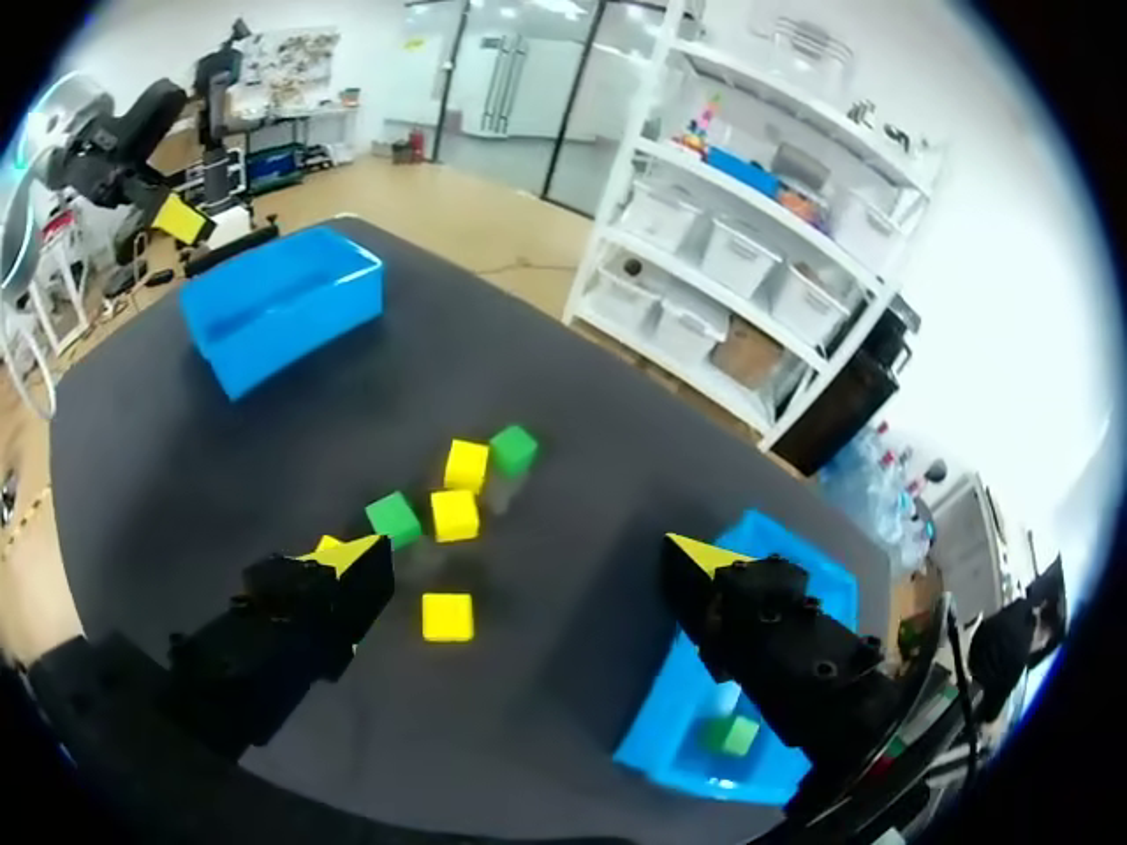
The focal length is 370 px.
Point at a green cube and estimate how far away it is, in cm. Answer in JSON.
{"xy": [515, 448], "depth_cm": 30.7}
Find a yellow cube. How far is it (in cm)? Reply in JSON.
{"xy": [448, 611], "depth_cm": 20.6}
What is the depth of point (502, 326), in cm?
45.6
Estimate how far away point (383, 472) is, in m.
0.291
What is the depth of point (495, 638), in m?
0.226
